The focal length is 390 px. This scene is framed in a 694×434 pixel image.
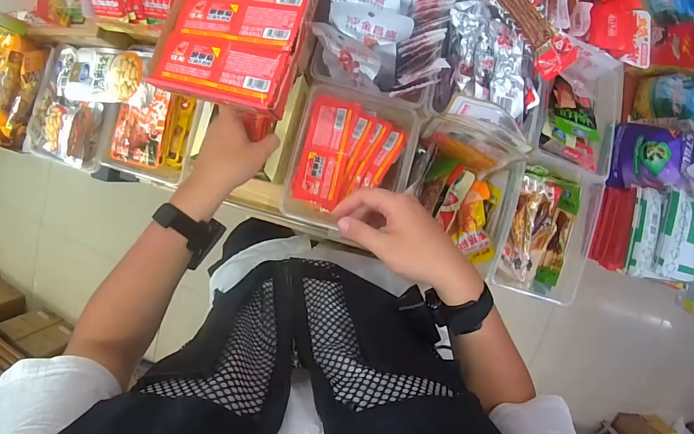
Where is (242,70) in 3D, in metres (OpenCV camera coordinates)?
(-0.103, -0.151, 0.370)

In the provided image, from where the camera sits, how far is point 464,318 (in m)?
0.37

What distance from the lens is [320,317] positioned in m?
0.35

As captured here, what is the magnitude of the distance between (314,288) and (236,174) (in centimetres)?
15.6

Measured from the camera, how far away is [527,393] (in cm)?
38.7

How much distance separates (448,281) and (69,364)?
0.36 metres

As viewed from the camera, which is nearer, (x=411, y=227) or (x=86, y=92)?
(x=411, y=227)

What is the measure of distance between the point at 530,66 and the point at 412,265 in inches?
14.66

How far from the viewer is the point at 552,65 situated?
0.47m

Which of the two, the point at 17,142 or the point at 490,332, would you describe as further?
the point at 17,142

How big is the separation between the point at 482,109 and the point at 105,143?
538 millimetres

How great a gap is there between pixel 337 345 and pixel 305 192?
0.25m

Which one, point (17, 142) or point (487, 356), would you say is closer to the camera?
point (487, 356)

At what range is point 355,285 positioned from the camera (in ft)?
1.40

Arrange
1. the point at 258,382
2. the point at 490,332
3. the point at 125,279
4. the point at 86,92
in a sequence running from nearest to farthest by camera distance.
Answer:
the point at 258,382 < the point at 125,279 < the point at 490,332 < the point at 86,92

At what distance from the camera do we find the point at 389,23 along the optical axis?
37.4 centimetres

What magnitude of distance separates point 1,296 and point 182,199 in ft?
5.80

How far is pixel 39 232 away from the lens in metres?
1.47

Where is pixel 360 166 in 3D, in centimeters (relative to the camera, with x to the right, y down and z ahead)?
(1.9, -6.8, 52.8)

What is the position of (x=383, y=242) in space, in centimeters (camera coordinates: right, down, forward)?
(3.6, 2.5, 37.5)

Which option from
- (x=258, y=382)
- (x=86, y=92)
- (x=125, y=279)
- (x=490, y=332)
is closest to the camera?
(x=258, y=382)

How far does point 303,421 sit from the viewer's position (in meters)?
0.24

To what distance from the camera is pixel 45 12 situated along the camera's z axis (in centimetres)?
35.3
